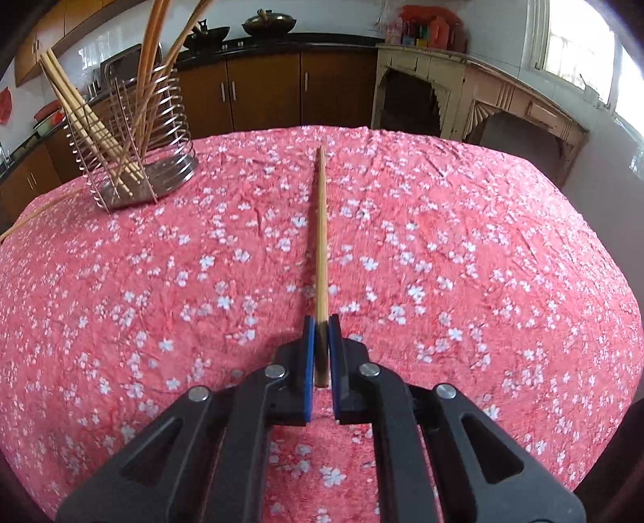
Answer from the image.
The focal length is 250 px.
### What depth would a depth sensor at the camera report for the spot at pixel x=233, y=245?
Roughly 17.1 centimeters

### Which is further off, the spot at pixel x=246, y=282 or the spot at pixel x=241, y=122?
The spot at pixel x=241, y=122

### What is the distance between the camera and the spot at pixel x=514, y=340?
Roughly 12.4 centimeters

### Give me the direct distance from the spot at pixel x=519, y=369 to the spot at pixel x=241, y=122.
Roughly 143.8 centimeters

